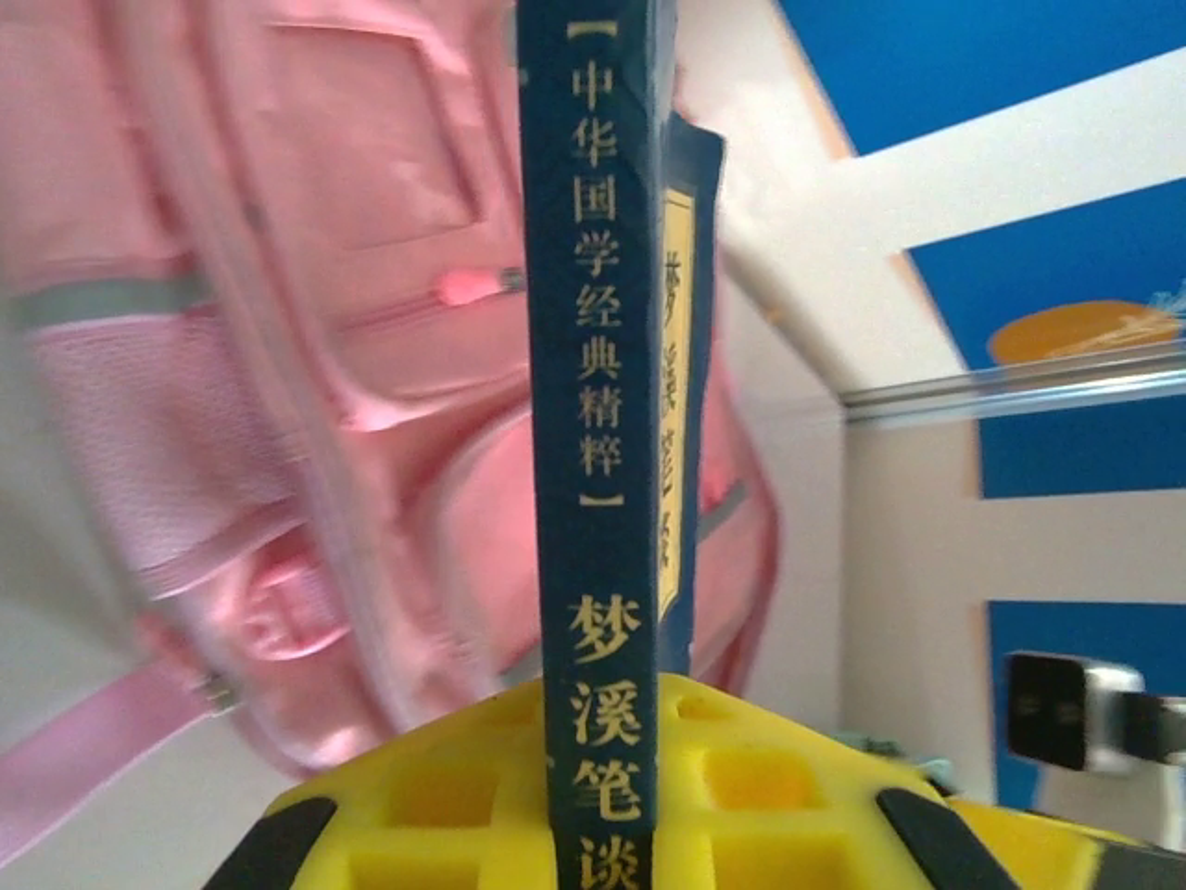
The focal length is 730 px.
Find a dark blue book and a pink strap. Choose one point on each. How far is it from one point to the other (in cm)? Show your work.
Dark blue book: pixel (619, 177), depth ≈ 5.5 cm
Pink strap: pixel (80, 751), depth ≈ 22.4 cm
Offset in the image plane ≈ 19.8 cm
Depth offset = 22.4 - 5.5 = 16.9 cm
Total distance = √(offset in the image plane² + depth offset²) = √(19.8² + 16.9²) = 26.0 cm
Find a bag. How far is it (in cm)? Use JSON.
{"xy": [262, 195], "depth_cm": 22.7}
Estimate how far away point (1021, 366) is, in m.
0.788
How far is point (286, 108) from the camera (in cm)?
23.7
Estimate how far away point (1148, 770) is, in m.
0.256
